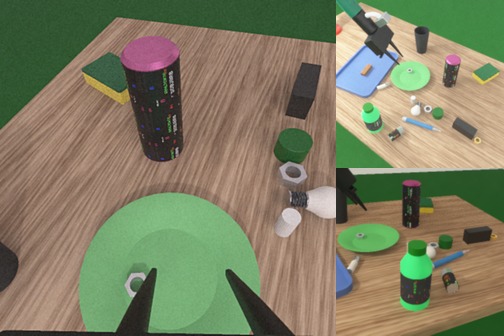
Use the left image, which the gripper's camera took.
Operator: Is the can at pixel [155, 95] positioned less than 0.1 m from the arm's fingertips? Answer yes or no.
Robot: no
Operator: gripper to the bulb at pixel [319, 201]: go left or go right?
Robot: right
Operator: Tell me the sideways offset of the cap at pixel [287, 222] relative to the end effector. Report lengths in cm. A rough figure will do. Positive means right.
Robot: +9
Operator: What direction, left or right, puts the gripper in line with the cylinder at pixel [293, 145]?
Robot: right
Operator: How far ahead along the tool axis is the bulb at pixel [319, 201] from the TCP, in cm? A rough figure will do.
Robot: 11
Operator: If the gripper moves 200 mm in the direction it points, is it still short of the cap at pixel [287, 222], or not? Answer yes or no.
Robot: no
